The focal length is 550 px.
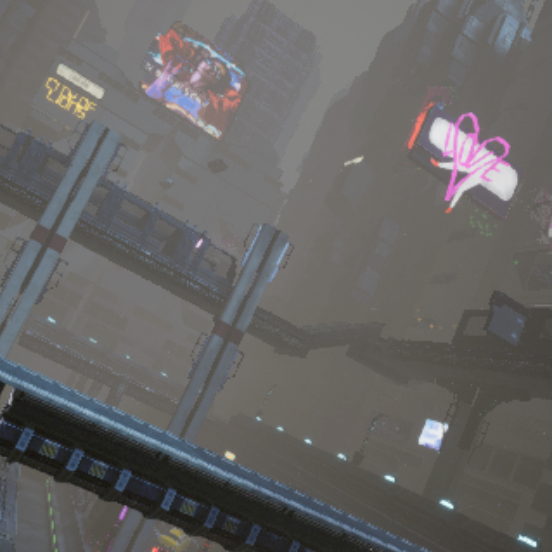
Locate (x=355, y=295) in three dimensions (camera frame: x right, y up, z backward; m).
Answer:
(10.48, -3.06, -80.49)

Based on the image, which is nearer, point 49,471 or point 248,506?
point 49,471

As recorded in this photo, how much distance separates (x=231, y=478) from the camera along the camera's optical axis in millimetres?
13966

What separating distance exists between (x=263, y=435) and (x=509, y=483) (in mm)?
22062

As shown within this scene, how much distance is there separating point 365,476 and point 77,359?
34.6m

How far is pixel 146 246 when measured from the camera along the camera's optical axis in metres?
38.6

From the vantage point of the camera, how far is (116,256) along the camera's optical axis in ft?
129

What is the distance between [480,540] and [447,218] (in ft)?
190

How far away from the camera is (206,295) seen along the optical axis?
40.5 m

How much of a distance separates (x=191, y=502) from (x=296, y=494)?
18.7 feet

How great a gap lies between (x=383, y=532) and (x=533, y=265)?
46.8m

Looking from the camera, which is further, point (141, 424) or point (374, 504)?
point (374, 504)

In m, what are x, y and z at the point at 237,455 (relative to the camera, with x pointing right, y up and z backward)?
(-4.35, -19.29, -57.63)

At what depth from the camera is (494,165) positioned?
6679 centimetres

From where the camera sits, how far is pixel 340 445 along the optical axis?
243ft

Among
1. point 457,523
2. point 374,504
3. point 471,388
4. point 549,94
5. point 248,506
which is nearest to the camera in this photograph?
point 248,506

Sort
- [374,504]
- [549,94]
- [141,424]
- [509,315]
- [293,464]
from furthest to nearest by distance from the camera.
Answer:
[549,94] > [293,464] > [374,504] > [509,315] > [141,424]

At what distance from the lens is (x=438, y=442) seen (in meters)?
57.3

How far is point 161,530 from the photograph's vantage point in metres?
52.9

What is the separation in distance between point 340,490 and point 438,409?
2537cm

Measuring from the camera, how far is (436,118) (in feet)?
210

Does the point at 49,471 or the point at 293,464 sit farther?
the point at 293,464

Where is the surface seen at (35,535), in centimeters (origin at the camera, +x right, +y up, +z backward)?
(-1825, -1972, -3841)
